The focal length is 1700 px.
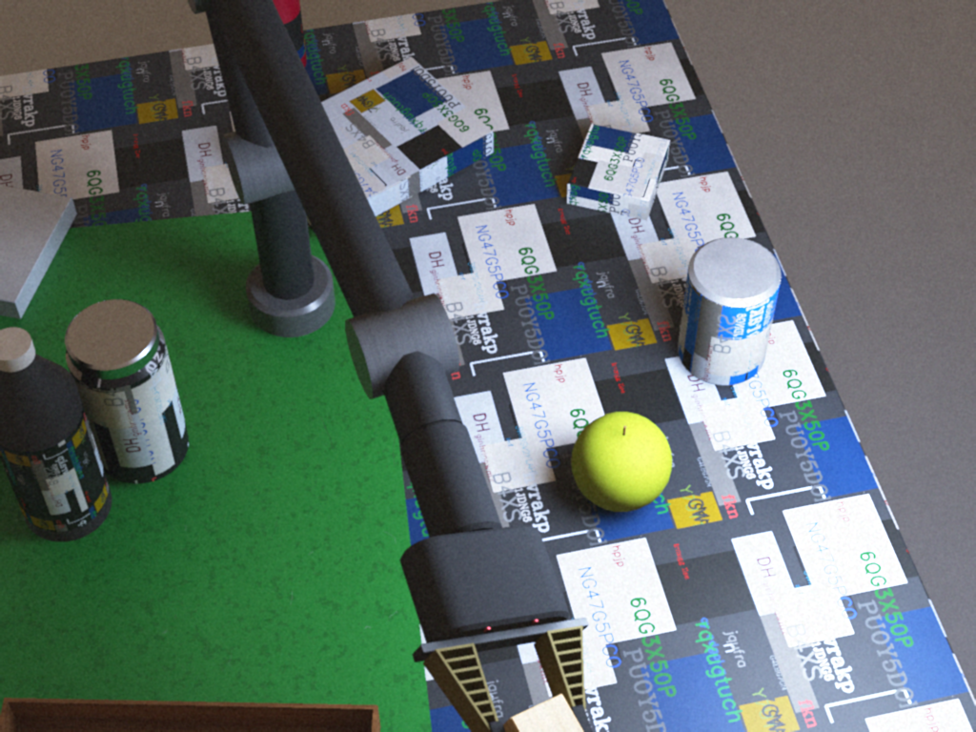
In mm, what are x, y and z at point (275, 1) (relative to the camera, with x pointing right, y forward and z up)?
(-199, 1591, 342)

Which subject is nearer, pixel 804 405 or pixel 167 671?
pixel 167 671

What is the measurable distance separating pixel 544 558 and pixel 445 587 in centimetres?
7.6

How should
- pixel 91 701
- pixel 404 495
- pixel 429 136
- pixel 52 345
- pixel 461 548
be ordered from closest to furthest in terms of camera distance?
pixel 461 548 < pixel 91 701 < pixel 404 495 < pixel 52 345 < pixel 429 136

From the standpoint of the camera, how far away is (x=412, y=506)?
134.7cm

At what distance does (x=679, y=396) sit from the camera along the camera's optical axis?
4.638 feet

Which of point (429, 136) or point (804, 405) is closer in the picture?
point (804, 405)

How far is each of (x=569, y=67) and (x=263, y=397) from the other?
1.601ft

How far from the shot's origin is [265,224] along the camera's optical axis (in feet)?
4.468

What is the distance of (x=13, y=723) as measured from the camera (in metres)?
1.219

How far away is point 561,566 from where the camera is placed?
131.2cm

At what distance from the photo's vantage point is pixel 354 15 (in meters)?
2.928

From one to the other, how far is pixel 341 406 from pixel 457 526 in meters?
0.372

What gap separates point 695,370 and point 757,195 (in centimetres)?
129.4

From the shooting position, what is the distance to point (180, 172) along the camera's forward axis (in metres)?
1.579

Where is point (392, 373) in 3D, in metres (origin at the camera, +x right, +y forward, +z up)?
(-0.063, 1.109, -0.005)

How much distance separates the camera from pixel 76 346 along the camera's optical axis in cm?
125.3
